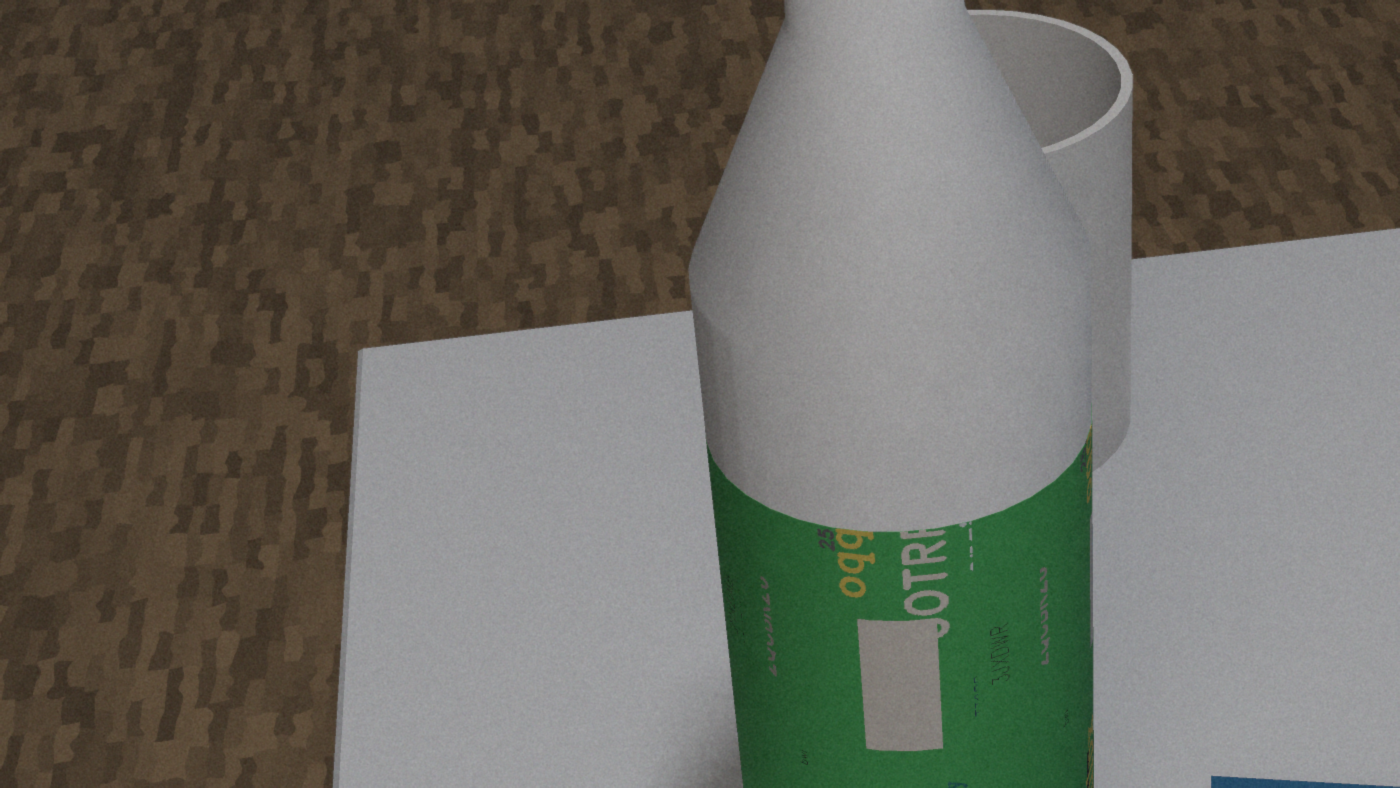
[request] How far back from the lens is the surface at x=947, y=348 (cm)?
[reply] 46.4
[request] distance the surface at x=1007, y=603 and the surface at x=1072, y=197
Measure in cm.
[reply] 21.3
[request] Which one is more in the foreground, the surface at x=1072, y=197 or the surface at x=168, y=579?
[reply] surface at x=1072, y=197
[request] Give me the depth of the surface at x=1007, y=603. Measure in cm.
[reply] 50.0
